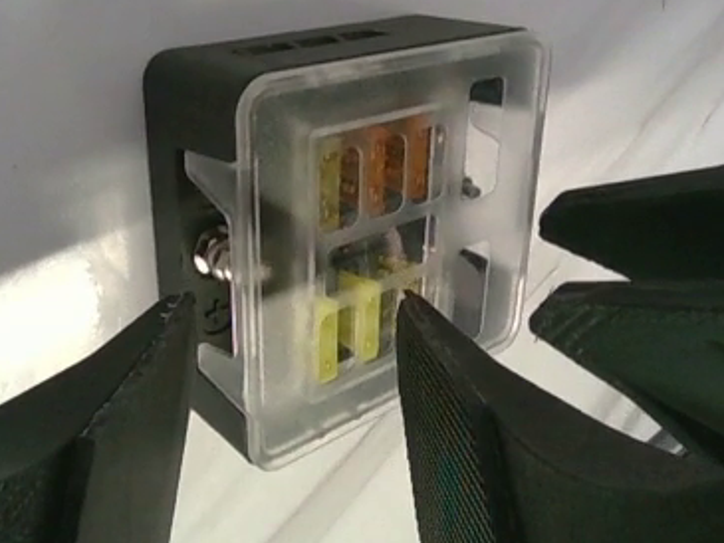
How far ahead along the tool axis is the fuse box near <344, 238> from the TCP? approx. 17 mm
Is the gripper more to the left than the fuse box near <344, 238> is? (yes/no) yes
